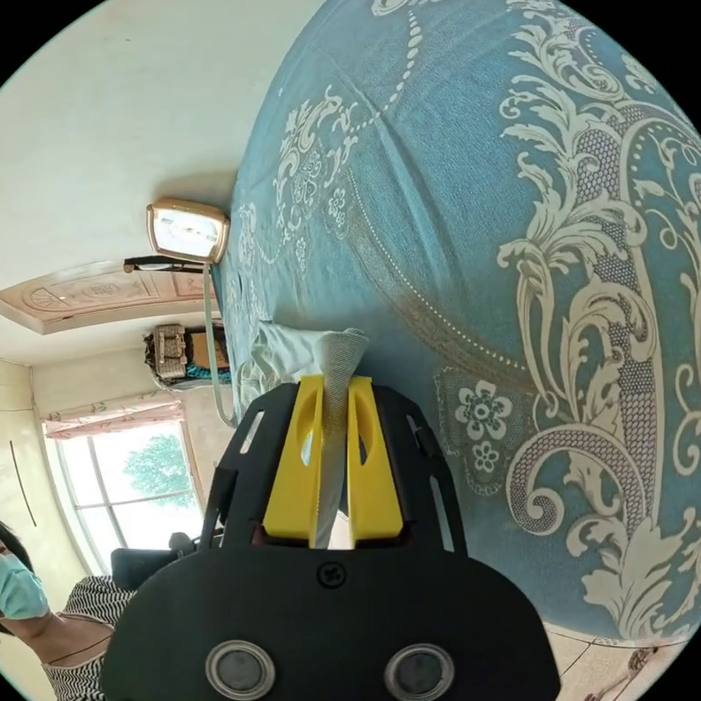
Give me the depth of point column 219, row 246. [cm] 90.2 centimeters.
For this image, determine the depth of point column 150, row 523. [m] 2.013 meters.
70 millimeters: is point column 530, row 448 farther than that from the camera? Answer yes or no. Yes.
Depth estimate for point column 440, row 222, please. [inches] 5.6 inches.
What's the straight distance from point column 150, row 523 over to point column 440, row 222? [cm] 396.4 centimeters.
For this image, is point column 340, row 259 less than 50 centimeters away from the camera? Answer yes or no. Yes.
